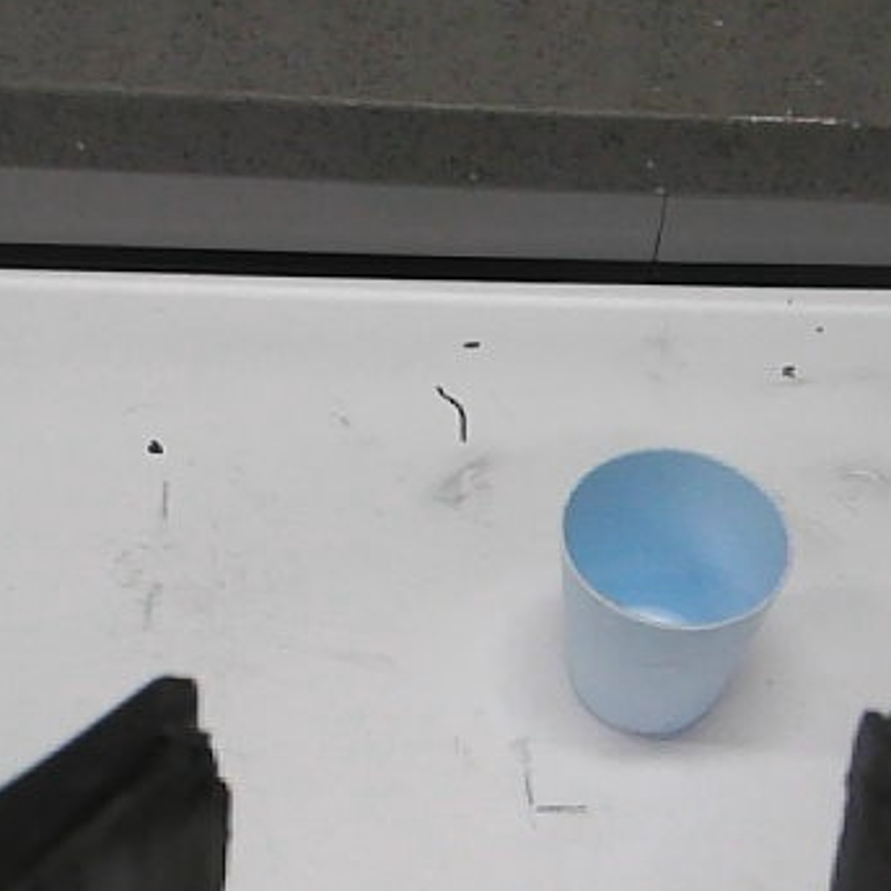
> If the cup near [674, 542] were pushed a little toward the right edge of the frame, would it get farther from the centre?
yes
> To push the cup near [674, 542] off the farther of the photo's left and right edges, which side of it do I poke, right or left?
right
